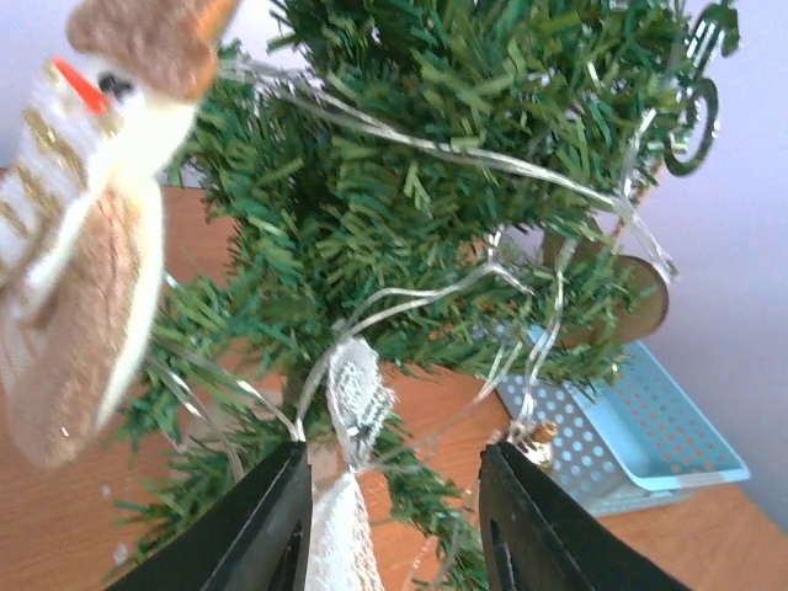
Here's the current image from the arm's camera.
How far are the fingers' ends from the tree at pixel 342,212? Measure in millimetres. 86 mm in a straight line.
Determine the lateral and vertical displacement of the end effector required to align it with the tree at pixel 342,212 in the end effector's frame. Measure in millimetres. It's 17 mm left and 32 mm up.
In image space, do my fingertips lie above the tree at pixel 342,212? No.
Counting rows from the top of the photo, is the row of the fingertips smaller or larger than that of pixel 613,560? The row number is smaller for the fingertips.
